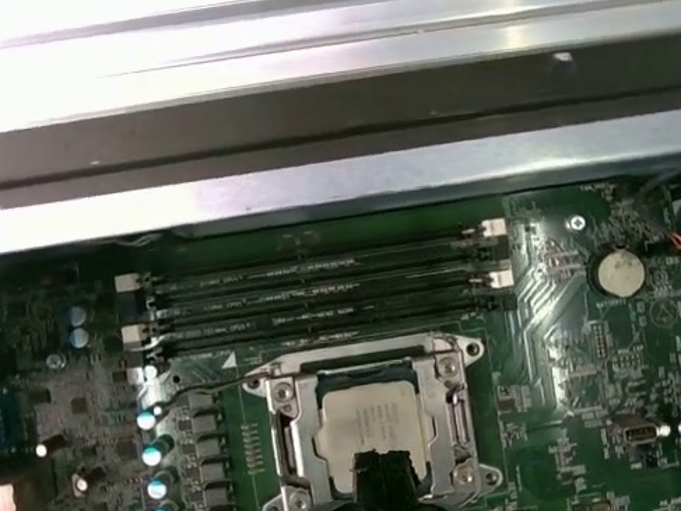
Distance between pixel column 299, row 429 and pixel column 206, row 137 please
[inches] 6.6 in.
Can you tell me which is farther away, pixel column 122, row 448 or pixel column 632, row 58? Pixel column 122, row 448.
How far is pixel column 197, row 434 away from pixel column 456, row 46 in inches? 8.3 in.
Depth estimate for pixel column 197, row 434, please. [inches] 9.2 in.
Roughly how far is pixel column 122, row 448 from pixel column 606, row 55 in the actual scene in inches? 9.0 in.
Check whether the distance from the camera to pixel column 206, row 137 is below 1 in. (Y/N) N.
